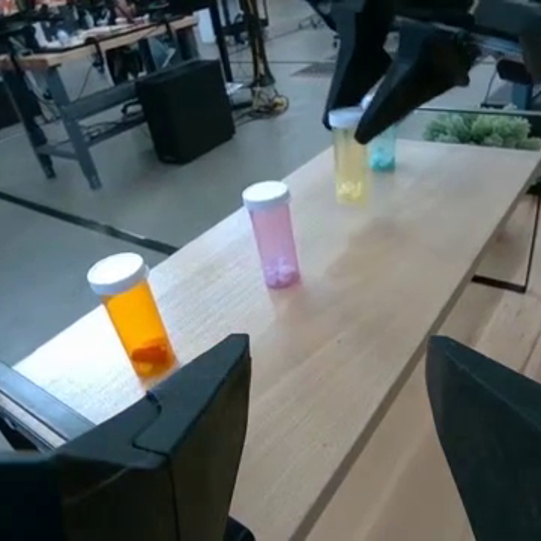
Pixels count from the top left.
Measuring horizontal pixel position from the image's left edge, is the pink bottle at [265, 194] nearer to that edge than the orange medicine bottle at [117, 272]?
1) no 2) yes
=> 1)
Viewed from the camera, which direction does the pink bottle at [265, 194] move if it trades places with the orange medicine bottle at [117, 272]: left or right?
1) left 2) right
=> 1)
